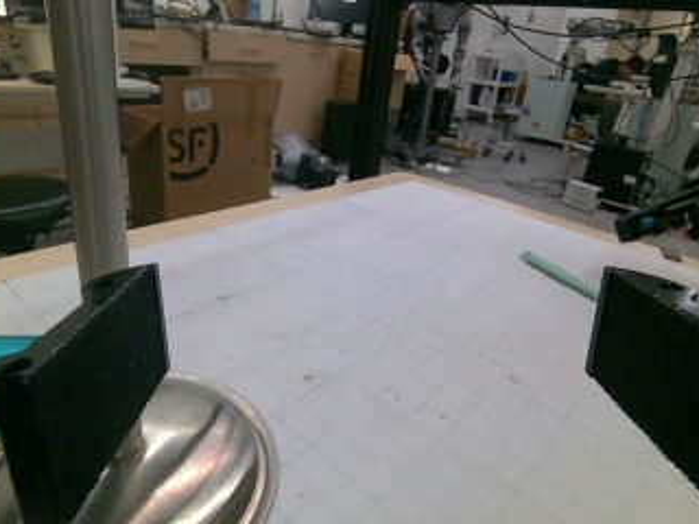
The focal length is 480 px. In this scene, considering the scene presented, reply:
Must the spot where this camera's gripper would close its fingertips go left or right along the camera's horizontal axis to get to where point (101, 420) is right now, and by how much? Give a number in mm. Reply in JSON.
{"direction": "left", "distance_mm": 41}

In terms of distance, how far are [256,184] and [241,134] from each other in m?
0.238

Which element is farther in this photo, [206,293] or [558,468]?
[206,293]

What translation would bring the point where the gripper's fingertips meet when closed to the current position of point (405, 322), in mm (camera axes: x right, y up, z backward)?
(41, -42, -283)

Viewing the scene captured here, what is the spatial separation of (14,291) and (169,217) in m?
1.463

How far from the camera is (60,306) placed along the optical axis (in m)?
0.354

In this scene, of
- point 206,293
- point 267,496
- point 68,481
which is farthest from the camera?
point 206,293

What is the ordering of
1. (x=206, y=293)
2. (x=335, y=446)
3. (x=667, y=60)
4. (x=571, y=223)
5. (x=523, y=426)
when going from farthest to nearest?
1. (x=667, y=60)
2. (x=571, y=223)
3. (x=206, y=293)
4. (x=523, y=426)
5. (x=335, y=446)

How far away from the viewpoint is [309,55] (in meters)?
3.161

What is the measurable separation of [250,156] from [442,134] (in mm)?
2416

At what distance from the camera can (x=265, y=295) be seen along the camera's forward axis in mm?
405

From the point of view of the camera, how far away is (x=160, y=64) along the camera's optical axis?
237.0 centimetres

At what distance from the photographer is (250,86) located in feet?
5.996

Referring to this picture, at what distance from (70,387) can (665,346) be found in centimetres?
8.9

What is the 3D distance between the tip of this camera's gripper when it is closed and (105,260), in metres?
0.120

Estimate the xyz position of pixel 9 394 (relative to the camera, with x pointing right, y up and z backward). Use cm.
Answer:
(-3.8, -1.5, -5.1)

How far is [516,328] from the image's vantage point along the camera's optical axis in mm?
407

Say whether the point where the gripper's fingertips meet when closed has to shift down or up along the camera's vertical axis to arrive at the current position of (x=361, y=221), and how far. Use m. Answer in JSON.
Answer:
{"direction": "up", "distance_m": 0.059}

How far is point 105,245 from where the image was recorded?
0.585 feet

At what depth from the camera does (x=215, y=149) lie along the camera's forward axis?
1.809 m

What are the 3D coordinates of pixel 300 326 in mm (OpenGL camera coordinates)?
(-39, -50, -370)

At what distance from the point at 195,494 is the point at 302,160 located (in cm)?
262.1

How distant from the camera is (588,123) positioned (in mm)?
4233

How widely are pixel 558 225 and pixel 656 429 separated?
65.6 centimetres

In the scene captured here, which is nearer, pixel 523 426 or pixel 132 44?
pixel 523 426

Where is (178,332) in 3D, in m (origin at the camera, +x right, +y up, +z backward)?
(-0.126, -0.052, -0.343)

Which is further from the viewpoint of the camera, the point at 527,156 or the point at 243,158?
the point at 527,156
